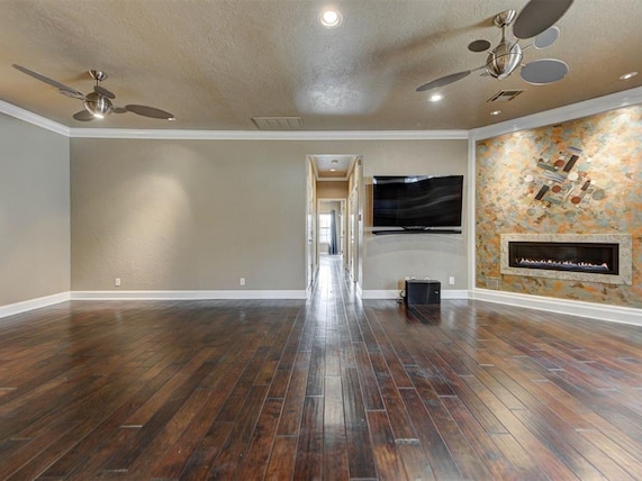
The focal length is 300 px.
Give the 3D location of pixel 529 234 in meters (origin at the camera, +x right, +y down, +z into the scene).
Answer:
(3.20, -0.09, 4.42)

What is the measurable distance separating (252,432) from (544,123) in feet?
17.3

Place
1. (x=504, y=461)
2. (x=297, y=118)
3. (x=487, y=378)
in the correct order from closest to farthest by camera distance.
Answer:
1. (x=504, y=461)
2. (x=487, y=378)
3. (x=297, y=118)

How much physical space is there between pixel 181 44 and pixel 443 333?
394 centimetres

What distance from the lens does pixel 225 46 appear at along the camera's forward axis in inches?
109

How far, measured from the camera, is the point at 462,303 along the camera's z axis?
4689mm

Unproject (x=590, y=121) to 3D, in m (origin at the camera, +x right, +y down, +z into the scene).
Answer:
(3.66, -1.60, 3.87)

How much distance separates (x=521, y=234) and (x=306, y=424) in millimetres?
4385

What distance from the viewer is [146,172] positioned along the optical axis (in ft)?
17.0

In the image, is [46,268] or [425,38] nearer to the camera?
[425,38]

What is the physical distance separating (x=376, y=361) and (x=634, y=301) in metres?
3.60

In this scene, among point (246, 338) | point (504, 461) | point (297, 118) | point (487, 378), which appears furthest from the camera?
point (297, 118)

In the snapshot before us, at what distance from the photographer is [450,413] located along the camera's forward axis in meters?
1.83

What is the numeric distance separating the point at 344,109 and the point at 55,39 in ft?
9.94

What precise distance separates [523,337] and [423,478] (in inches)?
99.1

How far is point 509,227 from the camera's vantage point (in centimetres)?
463

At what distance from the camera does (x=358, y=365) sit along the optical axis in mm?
2526

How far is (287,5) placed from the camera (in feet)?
7.39

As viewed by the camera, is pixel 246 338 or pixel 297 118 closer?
pixel 246 338

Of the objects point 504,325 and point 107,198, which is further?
point 107,198

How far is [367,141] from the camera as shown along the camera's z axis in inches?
201

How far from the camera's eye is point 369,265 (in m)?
5.15

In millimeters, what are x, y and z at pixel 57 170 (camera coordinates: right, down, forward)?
(-4232, -1132, 4942)
